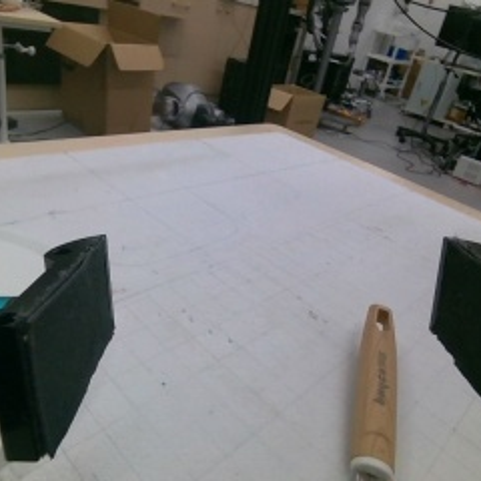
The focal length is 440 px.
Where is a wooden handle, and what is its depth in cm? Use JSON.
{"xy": [373, 431], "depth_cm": 21.4}
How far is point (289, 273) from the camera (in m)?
0.362
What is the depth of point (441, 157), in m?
3.422
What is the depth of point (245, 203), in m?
0.467
